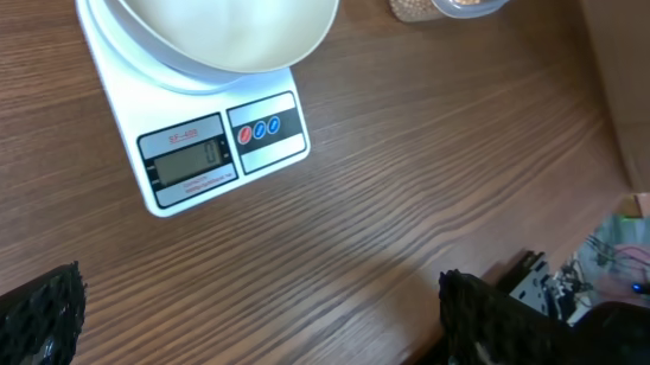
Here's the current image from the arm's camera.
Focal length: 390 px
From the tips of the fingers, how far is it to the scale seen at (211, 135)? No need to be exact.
21cm
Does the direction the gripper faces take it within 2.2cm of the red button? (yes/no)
No
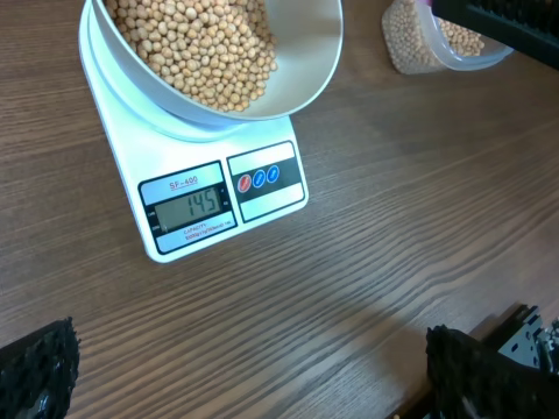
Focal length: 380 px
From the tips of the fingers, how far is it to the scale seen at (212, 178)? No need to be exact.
21cm
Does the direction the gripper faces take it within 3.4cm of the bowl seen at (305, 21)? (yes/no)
No
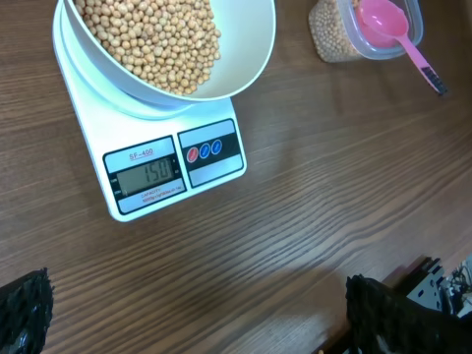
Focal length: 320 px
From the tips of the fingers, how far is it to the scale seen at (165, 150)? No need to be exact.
21cm
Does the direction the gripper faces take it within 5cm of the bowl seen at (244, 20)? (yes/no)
No
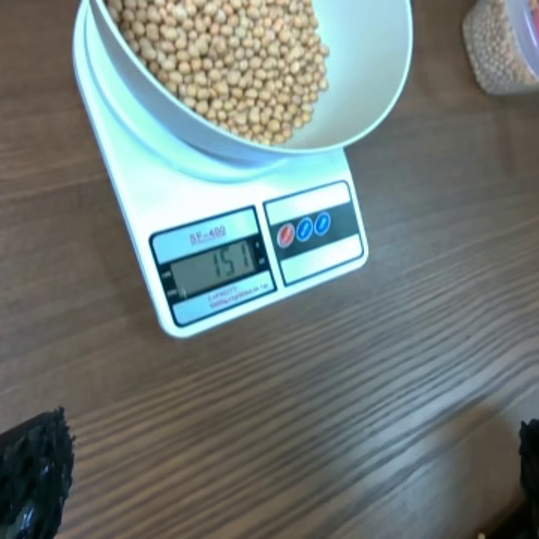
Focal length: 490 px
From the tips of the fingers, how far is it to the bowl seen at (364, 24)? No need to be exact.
26cm
